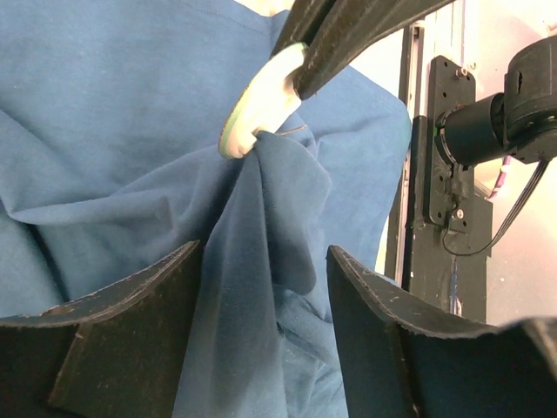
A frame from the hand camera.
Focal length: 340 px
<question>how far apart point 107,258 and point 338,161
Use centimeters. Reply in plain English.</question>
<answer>My estimate is 19.9 cm.</answer>
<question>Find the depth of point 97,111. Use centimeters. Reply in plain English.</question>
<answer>That's 22.4 cm.</answer>
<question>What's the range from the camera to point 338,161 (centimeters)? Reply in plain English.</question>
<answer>Approximately 30.2 cm.</answer>
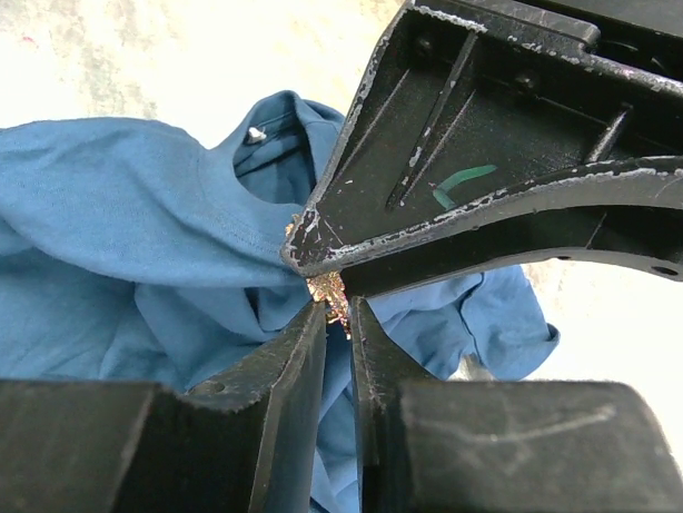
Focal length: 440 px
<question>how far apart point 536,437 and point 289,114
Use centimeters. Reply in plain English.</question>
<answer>My estimate is 31.7 cm.</answer>
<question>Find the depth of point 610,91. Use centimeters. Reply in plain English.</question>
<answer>That's 9.3 cm.</answer>
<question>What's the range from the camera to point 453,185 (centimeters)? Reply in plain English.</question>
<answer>Approximately 11.3 cm.</answer>
